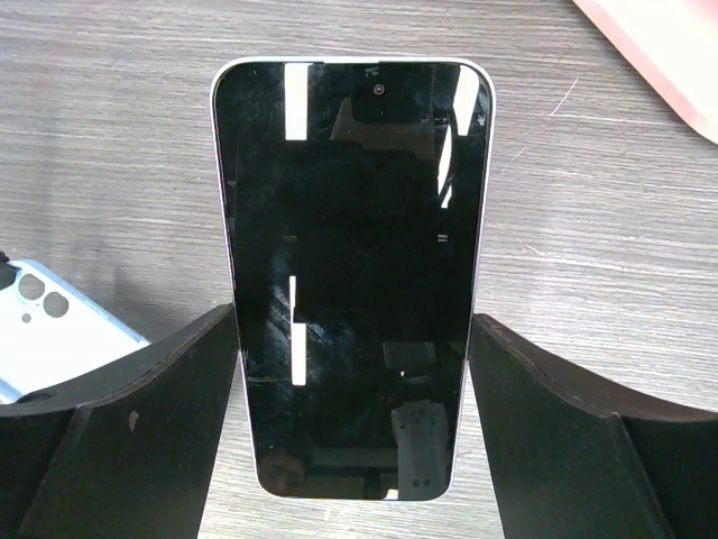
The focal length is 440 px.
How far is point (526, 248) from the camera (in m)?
0.276
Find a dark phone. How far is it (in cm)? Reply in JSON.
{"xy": [352, 163], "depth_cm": 11.9}
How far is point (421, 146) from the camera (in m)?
0.117
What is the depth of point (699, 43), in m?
0.237
